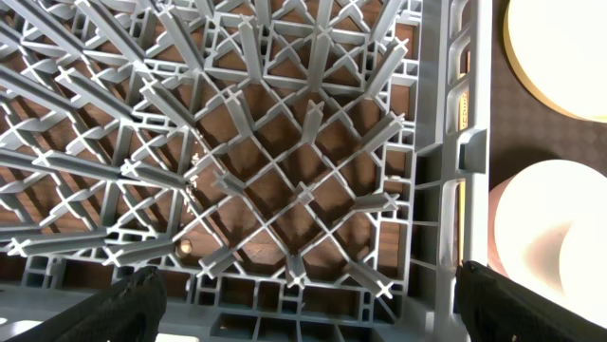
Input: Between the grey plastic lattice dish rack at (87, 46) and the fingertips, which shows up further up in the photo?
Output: The grey plastic lattice dish rack at (87, 46).
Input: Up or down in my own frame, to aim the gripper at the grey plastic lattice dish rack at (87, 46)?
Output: Up.
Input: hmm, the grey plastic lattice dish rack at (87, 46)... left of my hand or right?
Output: Left.
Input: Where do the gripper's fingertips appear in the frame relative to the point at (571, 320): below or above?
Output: Above.
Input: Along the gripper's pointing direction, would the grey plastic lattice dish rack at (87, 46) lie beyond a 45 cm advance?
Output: Nope.
